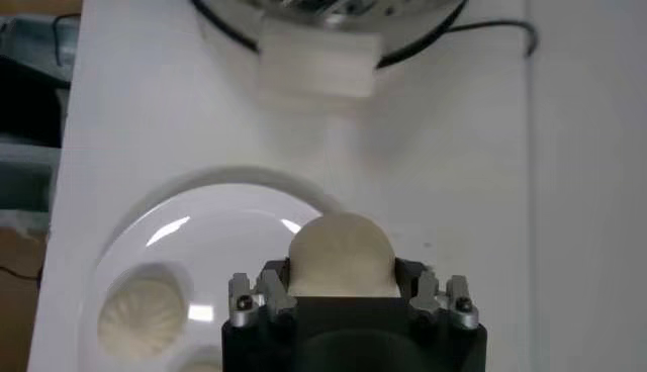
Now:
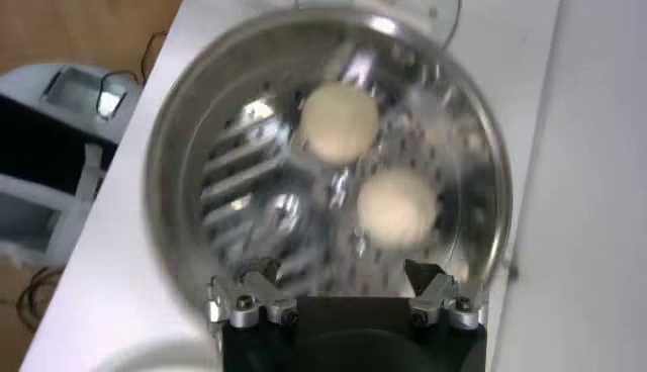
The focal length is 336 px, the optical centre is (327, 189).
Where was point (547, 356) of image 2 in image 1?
[584, 91]
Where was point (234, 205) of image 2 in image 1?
out of view
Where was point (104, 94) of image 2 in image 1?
[61, 39]
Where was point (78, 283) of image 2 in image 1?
[83, 136]
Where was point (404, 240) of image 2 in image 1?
out of view
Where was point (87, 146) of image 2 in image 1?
[58, 91]
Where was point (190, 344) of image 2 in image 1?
[218, 174]
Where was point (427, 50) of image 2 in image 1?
out of view
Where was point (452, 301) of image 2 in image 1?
on the gripper
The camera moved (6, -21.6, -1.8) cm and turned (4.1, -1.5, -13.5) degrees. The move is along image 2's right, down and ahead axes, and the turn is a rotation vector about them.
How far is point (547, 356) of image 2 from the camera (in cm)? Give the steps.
In image 1: (584, 91)
Lens distortion: small
Without the rotation = (584, 91) rotated by (-4.1, 1.5, 13.5) degrees = (608, 178)
Parallax in y = 178 - 356 = -178 px
Pixels from centre = 178 - 189 = -11 px
Depth = (focal length * move down - pixels from centre * move ahead) / parallax = (336 * (-21.6) - (-11) * (-1.8)) / (-178) = (-7257.6 - 19.8) / (-178) = -7277.4 / (-178) = 40.9 cm
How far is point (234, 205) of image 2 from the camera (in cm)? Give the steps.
In image 1: out of view, so can't triangulate
Depth ≈ 31.3 cm
